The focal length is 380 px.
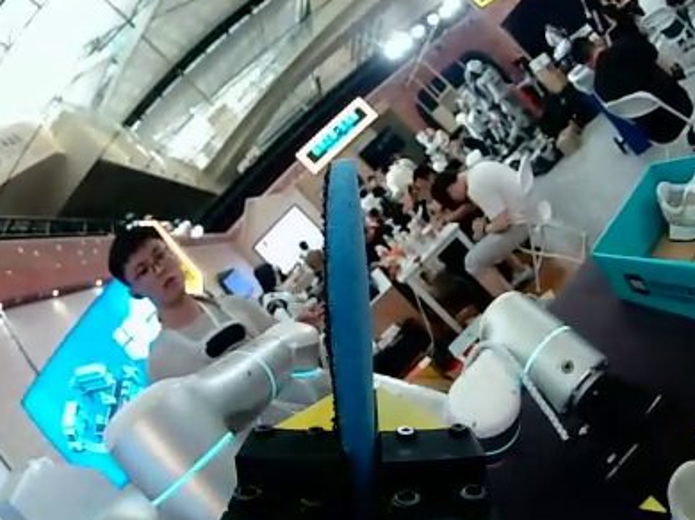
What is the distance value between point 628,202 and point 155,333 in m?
1.627

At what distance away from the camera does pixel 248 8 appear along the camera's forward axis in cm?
482.9

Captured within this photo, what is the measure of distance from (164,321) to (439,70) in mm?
6427

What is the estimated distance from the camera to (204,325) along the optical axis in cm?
105.2

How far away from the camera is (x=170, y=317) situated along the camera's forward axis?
40.85 inches

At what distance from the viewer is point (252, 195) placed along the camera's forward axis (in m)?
7.317

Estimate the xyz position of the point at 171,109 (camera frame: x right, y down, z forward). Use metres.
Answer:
(-2.888, -2.433, 5.302)

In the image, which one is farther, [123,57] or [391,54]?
[391,54]

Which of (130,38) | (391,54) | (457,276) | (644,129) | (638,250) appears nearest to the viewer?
(638,250)

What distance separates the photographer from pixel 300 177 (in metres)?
7.220

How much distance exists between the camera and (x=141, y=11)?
3565 millimetres

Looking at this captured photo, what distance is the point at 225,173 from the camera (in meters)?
7.117

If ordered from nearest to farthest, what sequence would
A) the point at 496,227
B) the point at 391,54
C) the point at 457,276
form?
the point at 496,227 → the point at 457,276 → the point at 391,54

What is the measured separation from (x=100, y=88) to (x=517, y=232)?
5386 mm

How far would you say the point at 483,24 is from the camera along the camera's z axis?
5181 mm

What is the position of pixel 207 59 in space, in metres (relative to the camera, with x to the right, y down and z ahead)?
(-2.247, -3.150, 5.041)

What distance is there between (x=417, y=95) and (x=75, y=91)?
570.9 centimetres

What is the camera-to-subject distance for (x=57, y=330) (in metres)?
2.505

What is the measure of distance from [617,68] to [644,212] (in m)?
1.402

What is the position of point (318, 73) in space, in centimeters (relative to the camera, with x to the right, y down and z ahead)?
(-59.5, -358.8, 661.0)

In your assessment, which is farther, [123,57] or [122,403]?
[123,57]

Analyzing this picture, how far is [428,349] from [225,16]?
5.516 metres

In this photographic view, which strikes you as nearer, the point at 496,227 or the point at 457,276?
the point at 496,227
